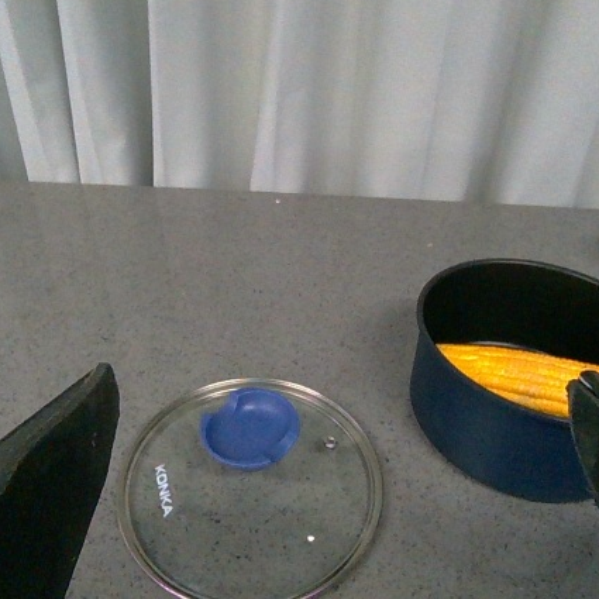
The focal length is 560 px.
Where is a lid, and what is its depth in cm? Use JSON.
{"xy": [251, 488], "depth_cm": 35.5}
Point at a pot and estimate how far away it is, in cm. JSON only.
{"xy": [499, 430], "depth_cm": 32.7}
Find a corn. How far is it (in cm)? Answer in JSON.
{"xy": [529, 375], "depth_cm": 37.4}
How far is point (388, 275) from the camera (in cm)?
57.5
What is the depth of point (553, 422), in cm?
30.4
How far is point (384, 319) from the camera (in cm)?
51.1
